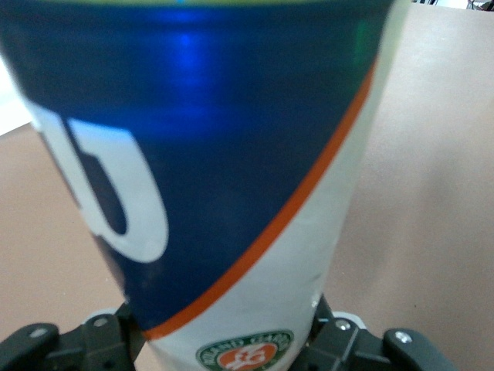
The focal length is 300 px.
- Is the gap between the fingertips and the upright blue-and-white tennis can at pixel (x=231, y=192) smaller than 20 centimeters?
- yes
